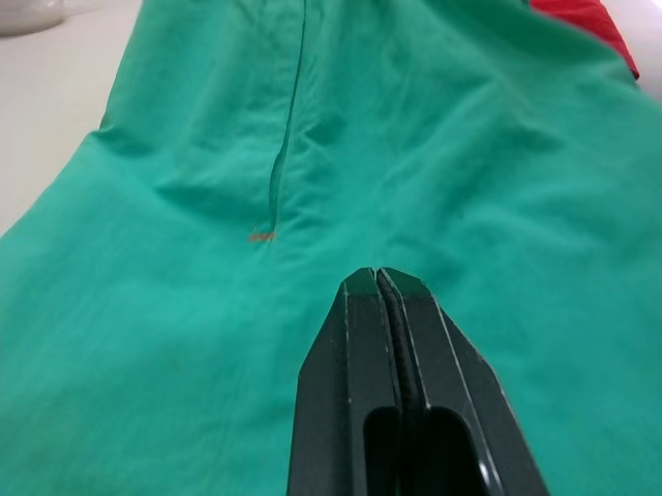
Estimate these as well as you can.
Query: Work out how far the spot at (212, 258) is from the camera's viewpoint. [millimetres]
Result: 134 millimetres from the camera.
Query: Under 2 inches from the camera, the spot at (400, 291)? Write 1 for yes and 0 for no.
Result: 0
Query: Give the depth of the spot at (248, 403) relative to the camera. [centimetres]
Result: The spot at (248, 403) sits about 10.2 centimetres away.
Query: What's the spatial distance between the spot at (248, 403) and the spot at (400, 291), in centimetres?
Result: 5.3 centimetres
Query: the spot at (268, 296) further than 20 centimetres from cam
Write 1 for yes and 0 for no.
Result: 0
